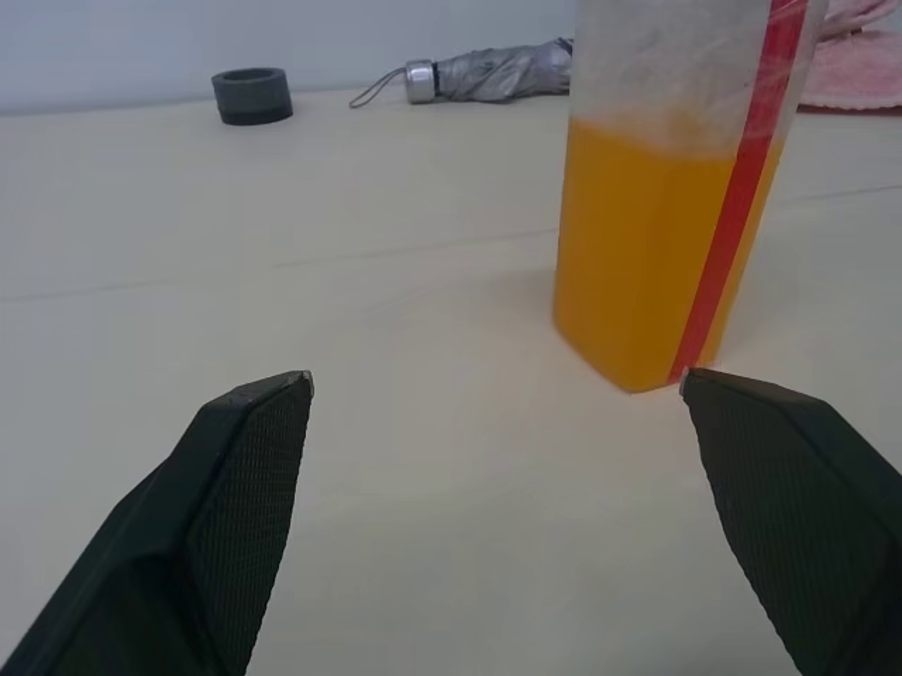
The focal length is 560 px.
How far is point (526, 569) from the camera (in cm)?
14.1
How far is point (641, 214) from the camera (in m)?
0.164
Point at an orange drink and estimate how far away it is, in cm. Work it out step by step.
Location: (634, 254)
Opposite edges: (563, 183), (767, 199)
Size in pixels = √((767 − 563)² + (199 − 183)²) = 205 px
True size ≈ 6.2 cm
Depth = focal length × true size / size in pixels = 560 × 6.2 / 205 = 16.9 cm
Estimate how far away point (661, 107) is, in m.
0.150
